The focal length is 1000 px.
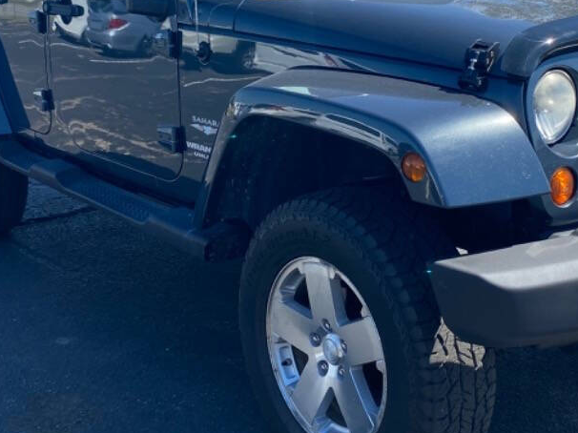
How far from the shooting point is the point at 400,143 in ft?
8.06

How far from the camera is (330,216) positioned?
2730 millimetres

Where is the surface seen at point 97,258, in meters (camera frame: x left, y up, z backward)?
(0.96, -0.21, -5.21)

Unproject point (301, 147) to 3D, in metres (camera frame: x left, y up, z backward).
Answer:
(-0.04, 0.22, -3.22)

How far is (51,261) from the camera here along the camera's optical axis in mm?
5211

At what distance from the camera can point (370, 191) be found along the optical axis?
2827 millimetres

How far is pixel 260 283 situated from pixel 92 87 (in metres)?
1.57

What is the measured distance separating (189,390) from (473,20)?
1.71 meters

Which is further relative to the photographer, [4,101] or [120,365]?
[4,101]

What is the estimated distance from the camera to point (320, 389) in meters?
2.99

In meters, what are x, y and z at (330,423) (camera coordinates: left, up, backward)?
(-0.13, -0.61, -3.02)

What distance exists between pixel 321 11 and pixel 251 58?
0.31 meters

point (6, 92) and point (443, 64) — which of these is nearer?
point (443, 64)

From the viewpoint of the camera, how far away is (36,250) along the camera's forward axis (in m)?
5.40

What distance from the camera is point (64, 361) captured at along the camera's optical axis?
13.1 feet

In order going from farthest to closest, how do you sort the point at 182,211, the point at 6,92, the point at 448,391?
the point at 6,92 > the point at 182,211 > the point at 448,391

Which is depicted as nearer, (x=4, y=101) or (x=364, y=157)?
(x=364, y=157)

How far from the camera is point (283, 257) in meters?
2.95

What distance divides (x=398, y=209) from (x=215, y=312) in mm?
1848

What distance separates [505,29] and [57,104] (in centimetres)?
249

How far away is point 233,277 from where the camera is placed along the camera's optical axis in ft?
16.0

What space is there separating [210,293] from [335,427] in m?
1.75

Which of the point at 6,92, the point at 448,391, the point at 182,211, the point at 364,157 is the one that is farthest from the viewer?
the point at 6,92
